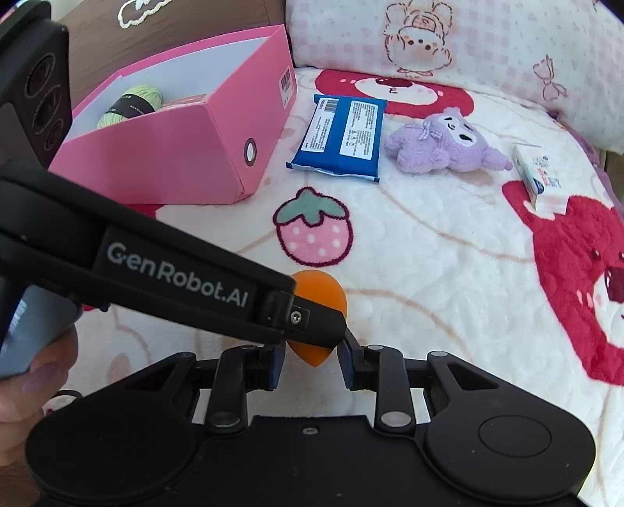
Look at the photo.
Estimate the depth separation of the pillow at column 468, row 47 relative to the small white carton at column 536, row 178.
a: 6.3 centimeters
b: 9.2 centimeters
Answer: a
Would you say the purple plush toy at column 445, row 144 sits under 10 centimeters away from the camera?
a: No
b: Yes
Answer: a
How far back from the lens is the spot at pixel column 95, row 119?
a: 20.4 centimeters
b: 29.2 centimeters
Answer: b
Checking: how far is the cartoon blanket at column 429, row 273 from my camera right now?
a: 10.6 centimeters
b: 61.9 centimeters
c: 34.4 centimeters
d: 19.1 centimeters
Answer: d
Give me the range from the camera to the blue wipes pack at column 341, row 135.
a: 25.7 centimeters
b: 8.7 centimeters
c: 12.4 centimeters
d: 17.9 centimeters
Answer: a
How far from the camera would you say the pink box at column 195, row 156 is?
a: 34.0 centimeters
b: 57.2 centimeters
c: 20.3 centimeters
d: 96.0 centimeters
Answer: c
the camera and the spot at pixel column 440, row 385 less than 20 centimeters apart?
a: Yes
b: No
Answer: a
